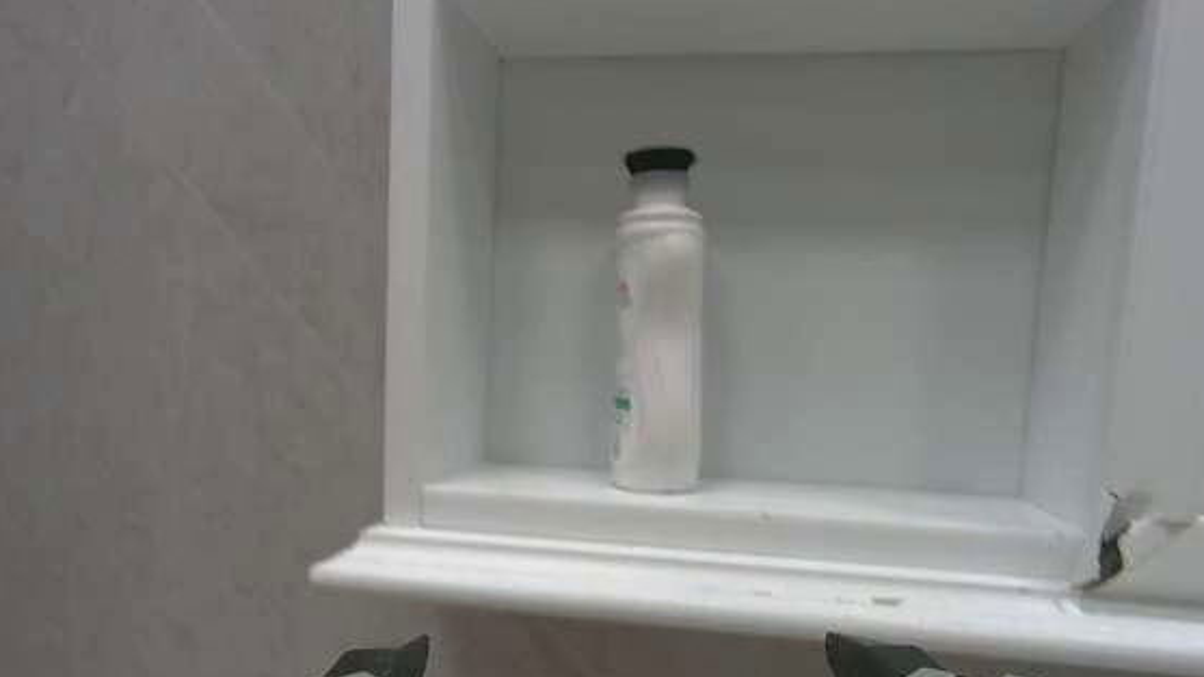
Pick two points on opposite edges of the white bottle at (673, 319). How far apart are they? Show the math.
Actual size ≈ 3.6 cm
Opposite edges: (622, 319), (702, 320)
Apparent size = √((702 - 622)² + (320 - 319)²) = 80 px
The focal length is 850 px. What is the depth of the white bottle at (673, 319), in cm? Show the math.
Distance from the camera = focal length · actual size / apparent size = 850 · 3.6 / 80 = 38.2 cm
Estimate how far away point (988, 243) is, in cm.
39.2
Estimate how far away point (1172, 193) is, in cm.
28.0
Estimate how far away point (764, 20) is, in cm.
36.6
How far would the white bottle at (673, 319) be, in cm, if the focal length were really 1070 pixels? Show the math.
Distance from the camera = focal length · actual size / apparent size = 1070 · 3.6 / 80 = 48.1 cm
